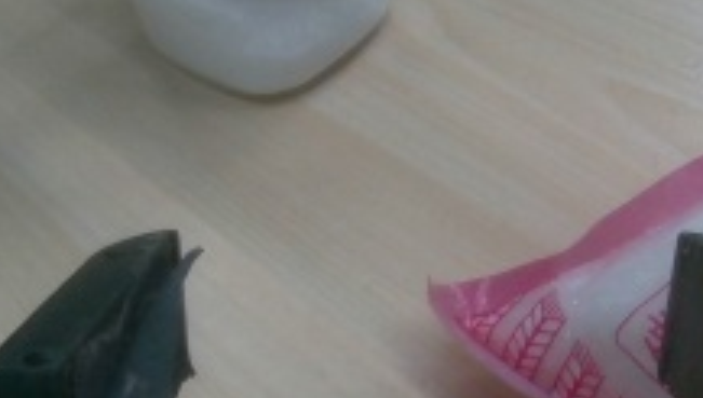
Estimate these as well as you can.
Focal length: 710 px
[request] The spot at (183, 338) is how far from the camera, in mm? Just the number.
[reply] 95
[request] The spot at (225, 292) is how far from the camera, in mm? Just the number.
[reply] 183
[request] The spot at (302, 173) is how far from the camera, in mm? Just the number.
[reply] 207
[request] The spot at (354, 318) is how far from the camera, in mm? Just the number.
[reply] 174
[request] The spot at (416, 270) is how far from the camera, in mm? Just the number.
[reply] 182
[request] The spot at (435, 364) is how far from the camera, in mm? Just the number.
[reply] 165
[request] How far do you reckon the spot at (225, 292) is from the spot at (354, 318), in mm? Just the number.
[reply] 35
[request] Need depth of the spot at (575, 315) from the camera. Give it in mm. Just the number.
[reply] 138
